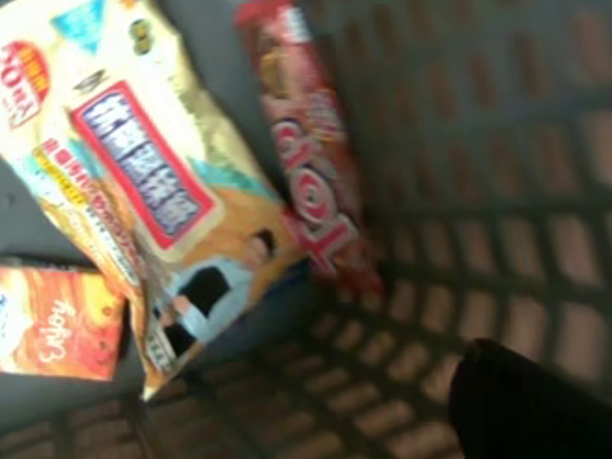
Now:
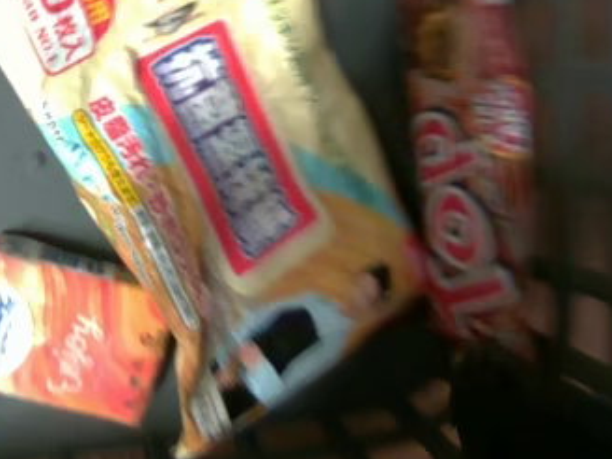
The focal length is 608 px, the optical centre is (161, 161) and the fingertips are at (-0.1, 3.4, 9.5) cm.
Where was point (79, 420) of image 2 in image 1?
[67, 384]
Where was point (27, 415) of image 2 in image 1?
[27, 389]
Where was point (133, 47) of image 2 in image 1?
[66, 104]
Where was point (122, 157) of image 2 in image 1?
[69, 175]
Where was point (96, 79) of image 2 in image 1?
[44, 127]
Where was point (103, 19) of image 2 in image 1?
[43, 88]
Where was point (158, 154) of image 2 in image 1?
[93, 171]
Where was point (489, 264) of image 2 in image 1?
[335, 214]
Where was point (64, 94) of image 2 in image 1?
[24, 139]
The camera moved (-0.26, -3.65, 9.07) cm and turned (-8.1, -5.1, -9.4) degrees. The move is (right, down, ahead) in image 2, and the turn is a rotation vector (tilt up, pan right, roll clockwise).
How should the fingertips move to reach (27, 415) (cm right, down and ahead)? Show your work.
Match in image 1: (27, 389)
Lens distortion: small
Corrected for the turn = (27, 389) rotated by (8.1, 5.1, 9.4) degrees = (60, 274)
Parallax in y = 274 - 415 = -141 px
Pixels from centre = 274 - 161 = 113 px
Depth = (focal length * move down - pixels from centre * move ahead) / parallax = (608 * (-3.65) - 113 * 9.07) / (-141) = (-2219.2 - 1024.91) / (-141) = -3244.11 / (-141) = 23.0 cm
Right of the camera = (x - centre x) * depth / focal length = (27 - 161) * 23.0 / 608 = -5.1 cm
Down from the camera = (y - centre y) * depth / focal length = (415 - 161) * 23.0 / 608 = 9.6 cm
Offset = (right, down, depth) - fingertips = (-5.1, 9.6, 23.0) - (-0.1, 3.4, 9.5) = (-5.0, 6.2, 13.5) cm
Between the fingers? no
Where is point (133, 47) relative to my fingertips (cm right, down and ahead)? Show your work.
Match in image 1: (66, 104)
Lens distortion: small
Corrected for the turn = (66, 104) rotated by (8.1, 5.1, 9.4) degrees = (137, 6)
Parallax in y = 6 - 47 = -41 px
Pixels from centre = 6 - 161 = -155 px
Depth = (focal length * move down - pixels from centre * move ahead) / parallax = (608 * (-3.65) - (-155) * 9.07) / (-41) = (-2219.2 - (-1405.85)) / (-41) = -813.35 / (-41) = 19.8 cm
Right of the camera = (x - centre x) * depth / focal length = (133 - 161) * 19.8 / 608 = -0.9 cm
Down from the camera = (y - centre y) * depth / focal length = (47 - 161) * 19.8 / 608 = -3.7 cm
Offset = (right, down, depth) - fingertips = (-0.9, -3.7, 19.8) - (-0.1, 3.4, 9.5) = (-0.8, -7.1, 10.3) cm
Between the fingers? no
